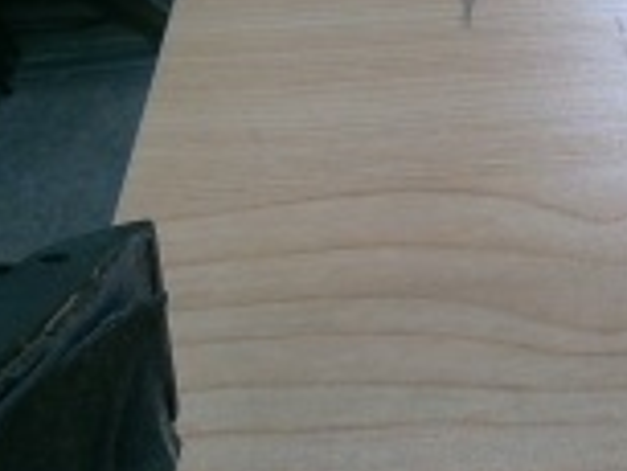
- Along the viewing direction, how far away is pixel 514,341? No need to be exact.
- Around 6 inches.
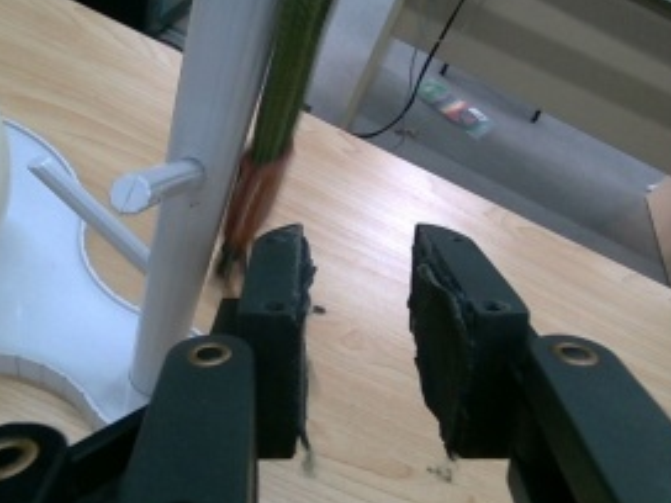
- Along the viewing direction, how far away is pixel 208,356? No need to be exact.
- Around 3 inches.
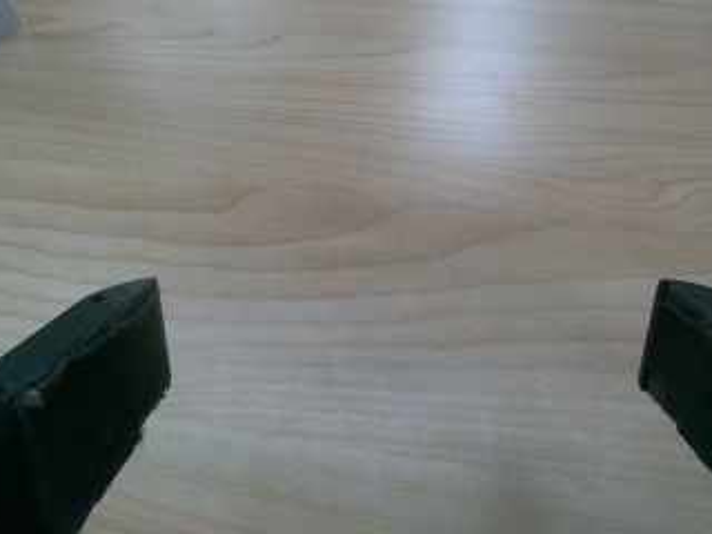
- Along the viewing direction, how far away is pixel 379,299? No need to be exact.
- Around 6 inches.
